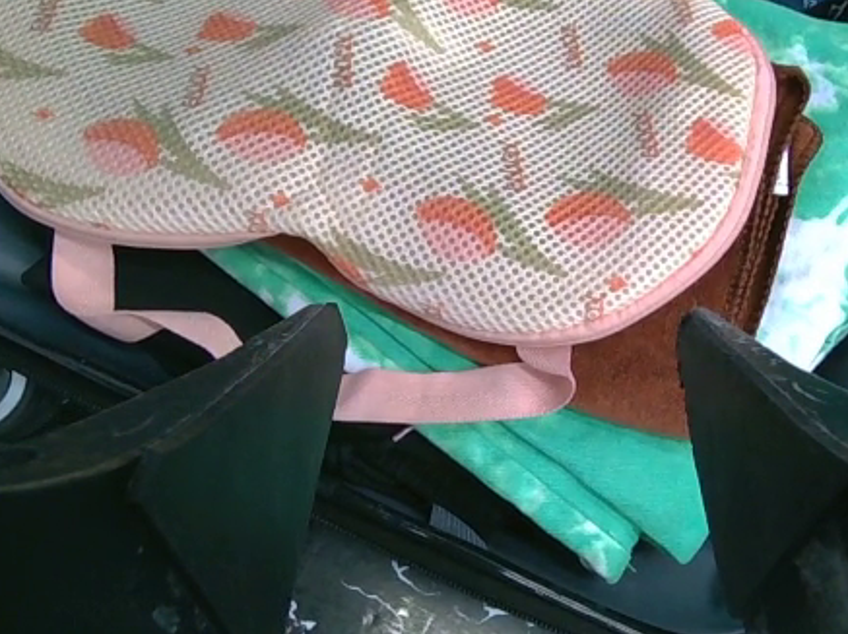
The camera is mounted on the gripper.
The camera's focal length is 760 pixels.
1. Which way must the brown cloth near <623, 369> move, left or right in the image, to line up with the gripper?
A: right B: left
B: left
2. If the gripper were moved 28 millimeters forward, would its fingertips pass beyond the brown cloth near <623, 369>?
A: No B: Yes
A: No
